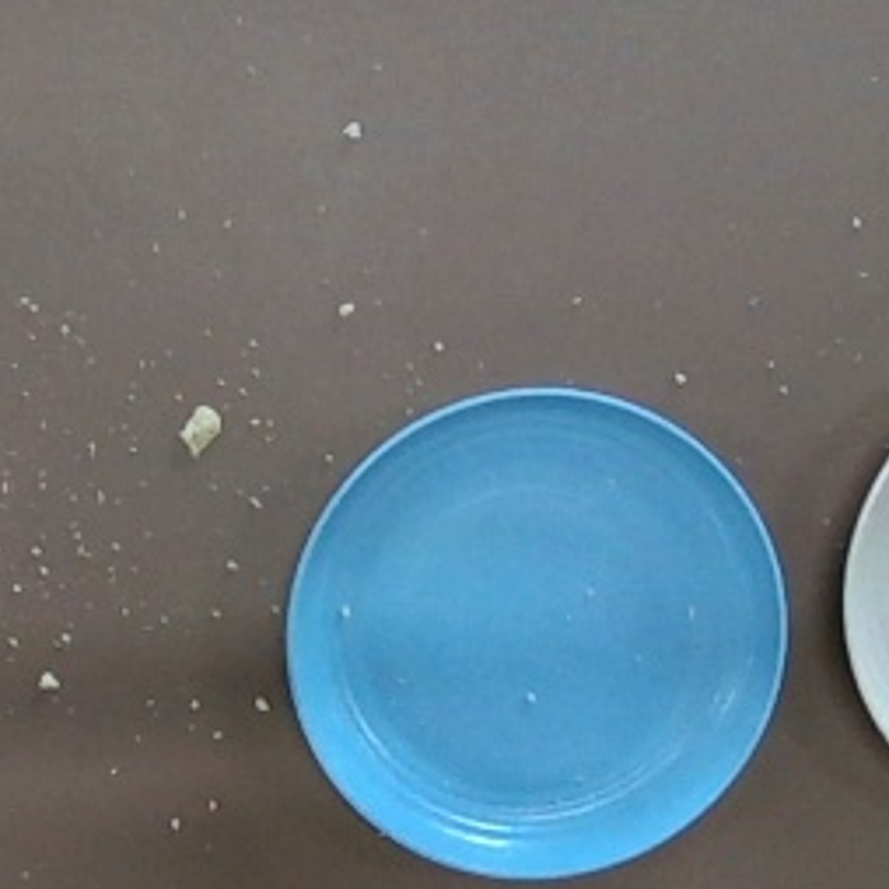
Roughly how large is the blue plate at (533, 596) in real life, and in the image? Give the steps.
Real size ≈ 19.8 cm
Edges: (288, 633), (785, 633)
Apparent size = 785 − 288 = 497 px
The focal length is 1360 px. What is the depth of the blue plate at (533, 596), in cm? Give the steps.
Distance from the camera = focal length × real size / apparent size = 1360 × 19.8 / 497 = 54.2 cm
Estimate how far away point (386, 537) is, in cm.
54.5
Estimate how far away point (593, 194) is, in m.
0.537
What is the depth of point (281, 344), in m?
0.544
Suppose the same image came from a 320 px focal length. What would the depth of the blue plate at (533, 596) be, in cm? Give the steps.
Distance from the camera = focal length × real size / apparent size = 320 × 19.8 / 497 = 12.7 cm
